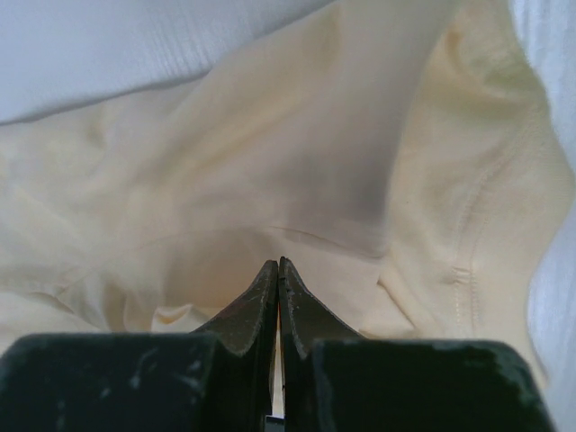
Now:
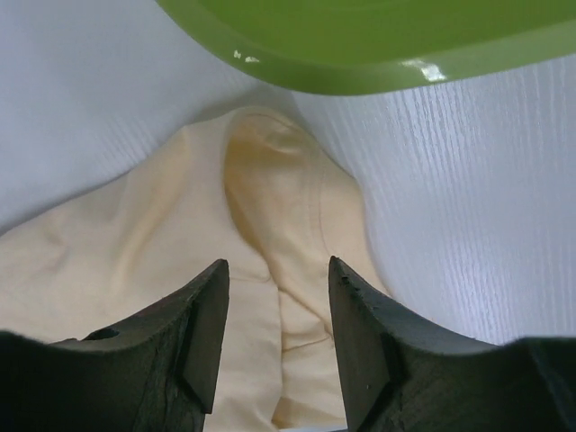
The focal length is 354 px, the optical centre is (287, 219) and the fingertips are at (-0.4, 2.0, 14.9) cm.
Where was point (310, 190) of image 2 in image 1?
[503, 164]
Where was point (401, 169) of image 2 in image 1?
out of view
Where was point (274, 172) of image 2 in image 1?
[457, 124]
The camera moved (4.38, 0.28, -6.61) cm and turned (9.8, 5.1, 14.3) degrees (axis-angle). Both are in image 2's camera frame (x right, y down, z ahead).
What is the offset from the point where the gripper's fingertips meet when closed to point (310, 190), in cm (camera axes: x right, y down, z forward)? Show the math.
Same point in image 1: (503, 164)
Lens distortion: small
Corrected for the turn = (503, 164) rotated by (-9.8, -5.1, -14.3) degrees = (447, 181)
Disparity in x = 447 - 310 = 137 px
Pixels from centre = 447 - 287 = 160 px
Depth = (focal length * move right - pixels from centre * move ahead) / disparity = (354 * 4.38 - 160 * (-6.61)) / 137 = (1550.52 - (-1057.6)) / 137 = 2608.12 / 137 = 19.0 cm
Right of the camera = (x - centre x) * depth / focal length = (310 - 287) * 19.0 / 354 = 1.2 cm
Down from the camera = (y - centre y) * depth / focal length = (190 - 219) * 19.0 / 354 = -1.6 cm
From the fingertips = (right, down, depth) - fingertips = (1.2, -1.6, 19.0) - (-0.4, 2.0, 14.9) = (1.6, -3.6, 4.1) cm
Between the fingers? no
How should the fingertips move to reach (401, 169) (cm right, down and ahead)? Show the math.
Same point in image 1: out of view, so can't triangulate
Depth by eye ≈ 18.9 cm
Right of the camera = (x - centre x) * depth / focal length = (401 - 287) * 18.9 / 354 = 6.1 cm
Down from the camera = (y - centre y) * depth / focal length = (169 - 219) * 18.9 / 354 = -2.7 cm
From the fingertips = (right, down, depth) - fingertips = (6.1, -2.7, 18.9) - (-0.4, 2.0, 14.9) = (6.5, -4.7, 4.0) cm
Between the fingers? no
